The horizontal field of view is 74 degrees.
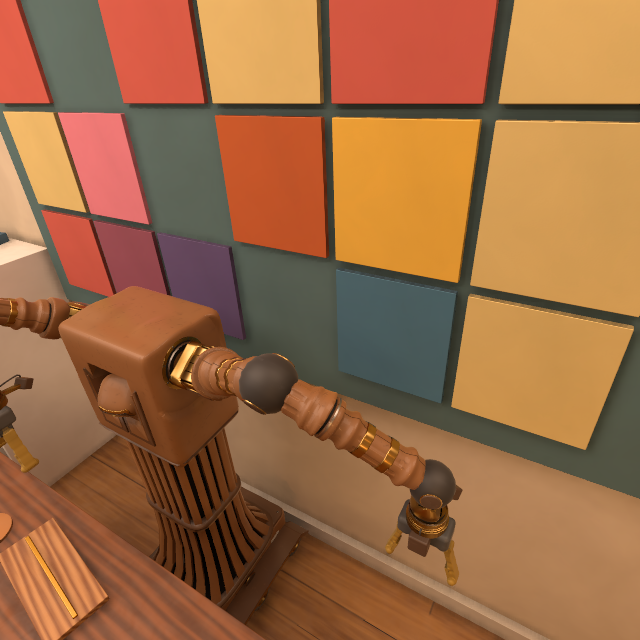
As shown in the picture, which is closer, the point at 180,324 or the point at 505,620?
the point at 180,324

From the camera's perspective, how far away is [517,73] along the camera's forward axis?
0.682m

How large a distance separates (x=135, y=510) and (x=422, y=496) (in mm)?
1738

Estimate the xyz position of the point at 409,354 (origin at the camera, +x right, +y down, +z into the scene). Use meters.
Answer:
(0.222, 0.086, 1.056)

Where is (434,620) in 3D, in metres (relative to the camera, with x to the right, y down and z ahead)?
(0.405, 1.062, 1.505)

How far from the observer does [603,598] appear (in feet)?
3.861

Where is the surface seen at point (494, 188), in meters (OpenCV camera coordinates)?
(0.319, -0.240, 0.779)

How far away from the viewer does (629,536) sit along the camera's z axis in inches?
40.98

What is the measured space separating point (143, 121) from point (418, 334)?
0.930 meters

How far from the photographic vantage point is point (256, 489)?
1.907 meters

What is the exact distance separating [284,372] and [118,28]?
0.989 m

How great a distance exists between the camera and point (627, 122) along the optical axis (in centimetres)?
64.6

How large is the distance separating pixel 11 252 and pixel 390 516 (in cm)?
183.7

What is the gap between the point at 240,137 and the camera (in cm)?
100.8

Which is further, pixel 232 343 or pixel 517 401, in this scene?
pixel 232 343

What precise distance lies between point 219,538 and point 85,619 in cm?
53.4

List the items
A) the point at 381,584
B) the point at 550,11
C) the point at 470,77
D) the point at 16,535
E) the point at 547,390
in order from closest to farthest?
the point at 550,11 < the point at 470,77 < the point at 547,390 < the point at 16,535 < the point at 381,584

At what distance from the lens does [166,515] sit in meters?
1.304

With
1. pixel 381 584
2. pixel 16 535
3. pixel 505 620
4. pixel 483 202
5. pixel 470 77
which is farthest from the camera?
pixel 381 584

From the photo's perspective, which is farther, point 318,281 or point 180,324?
point 318,281

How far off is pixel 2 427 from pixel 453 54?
1032 millimetres

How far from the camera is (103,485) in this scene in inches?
81.01

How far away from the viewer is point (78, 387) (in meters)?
2.073
